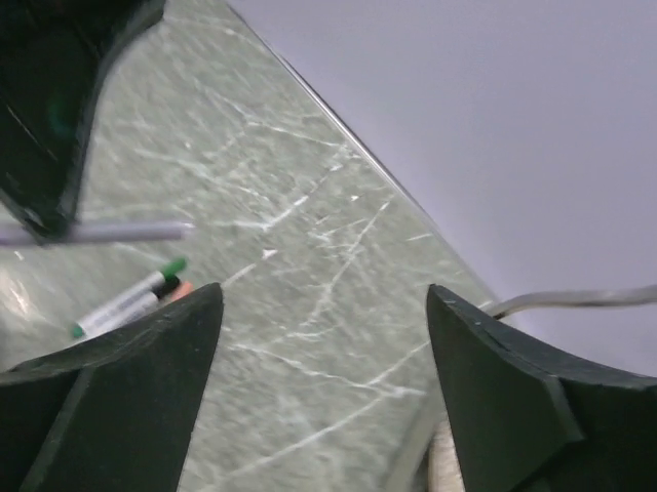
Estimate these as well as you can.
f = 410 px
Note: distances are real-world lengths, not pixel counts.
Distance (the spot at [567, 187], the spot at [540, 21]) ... 22.1cm
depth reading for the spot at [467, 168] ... 64.2cm
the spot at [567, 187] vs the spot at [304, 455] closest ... the spot at [304, 455]
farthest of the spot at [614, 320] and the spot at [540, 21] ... the spot at [614, 320]
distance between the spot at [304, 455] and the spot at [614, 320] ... 51.0cm
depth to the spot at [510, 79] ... 54.7cm
